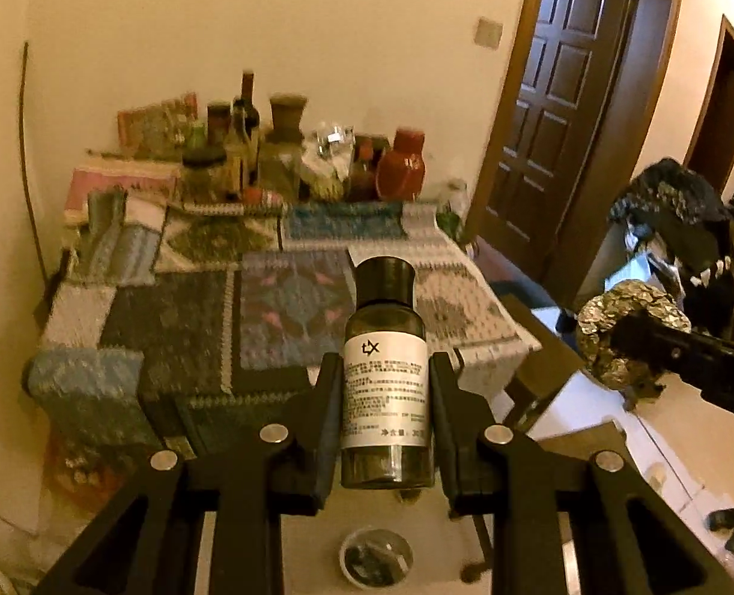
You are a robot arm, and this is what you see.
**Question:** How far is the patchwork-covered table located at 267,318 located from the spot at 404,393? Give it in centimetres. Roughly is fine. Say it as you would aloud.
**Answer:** Forty-five centimetres

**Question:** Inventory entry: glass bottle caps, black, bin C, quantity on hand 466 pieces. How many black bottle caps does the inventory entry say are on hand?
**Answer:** The entry lists 466 pieces on hand.

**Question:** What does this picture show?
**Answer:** It shows a robotic-looking gripper holding a small bottle in a room with a patchwork-covered table and a dark wooden door.

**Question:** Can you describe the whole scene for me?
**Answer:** A black gripper holds a small labelled bottle with a dark cap in front of a table draped in a patchwork cloth. Bottles, jars and a red jug are gathered at the back of the table against a plain wall. To the right there is a dark panelled door, a heap of dark clothing and a crumpled foil ball on a black arm.

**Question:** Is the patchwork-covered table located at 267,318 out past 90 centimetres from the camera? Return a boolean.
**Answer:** False

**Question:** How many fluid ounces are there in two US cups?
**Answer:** 16 fluid ounces

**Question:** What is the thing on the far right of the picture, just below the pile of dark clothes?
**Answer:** It is a crumpled ball of shiny foil held at the end of a black arm.

